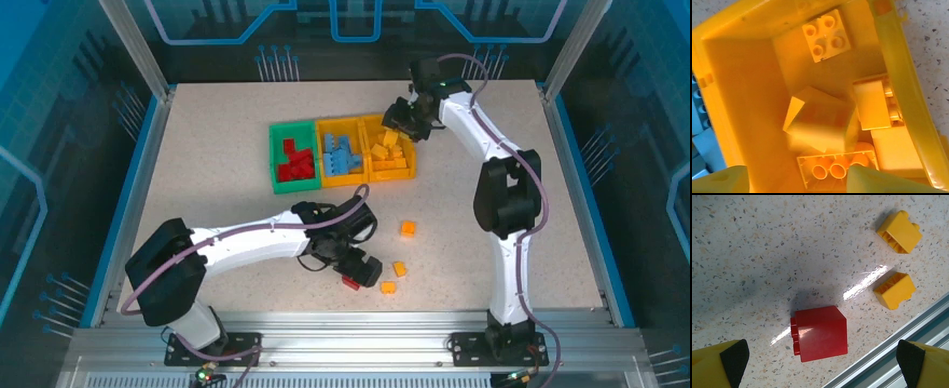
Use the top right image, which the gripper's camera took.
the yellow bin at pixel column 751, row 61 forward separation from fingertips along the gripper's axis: 10.3 cm
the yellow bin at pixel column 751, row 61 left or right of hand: left
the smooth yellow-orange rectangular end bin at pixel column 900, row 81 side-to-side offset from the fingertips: 4.4 cm to the right
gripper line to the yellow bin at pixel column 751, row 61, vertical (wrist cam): 1.2 cm up
